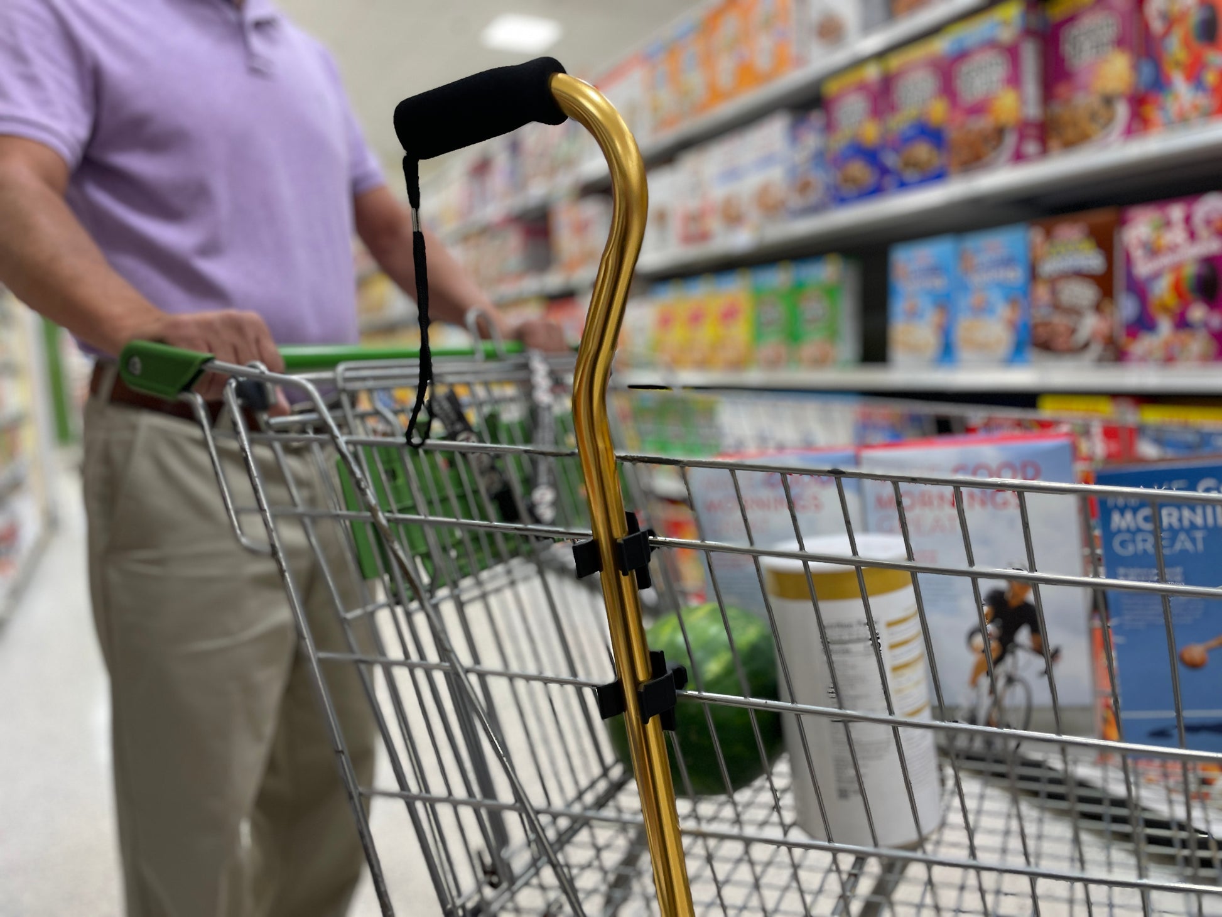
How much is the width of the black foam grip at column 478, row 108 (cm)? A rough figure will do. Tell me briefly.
Just about 4 centimetres.

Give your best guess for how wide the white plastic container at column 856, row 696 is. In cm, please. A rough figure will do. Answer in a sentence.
It's about 12 centimetres across.

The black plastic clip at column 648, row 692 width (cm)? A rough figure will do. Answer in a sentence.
It measures about 6 centimetres.

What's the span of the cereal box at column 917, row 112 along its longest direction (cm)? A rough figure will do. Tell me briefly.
Around 25 centimetres, longest side.

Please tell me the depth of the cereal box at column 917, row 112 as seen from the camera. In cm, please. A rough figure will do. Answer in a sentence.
The camera is 199 centimetres from the cereal box at column 917, row 112.

